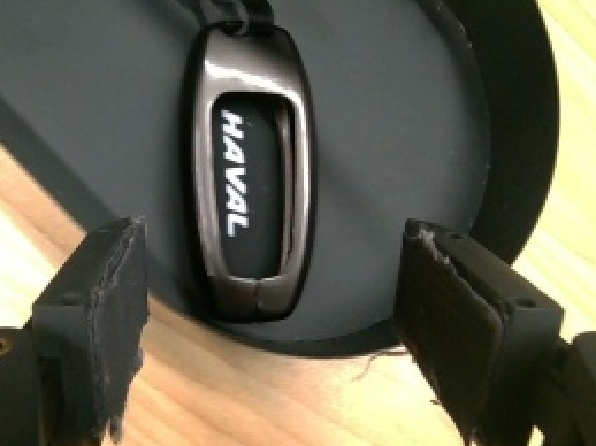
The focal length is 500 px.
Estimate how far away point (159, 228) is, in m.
0.16
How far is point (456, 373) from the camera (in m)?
0.08
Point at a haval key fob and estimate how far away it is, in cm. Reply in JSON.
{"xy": [251, 93], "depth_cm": 14.5}
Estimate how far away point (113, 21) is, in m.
0.16
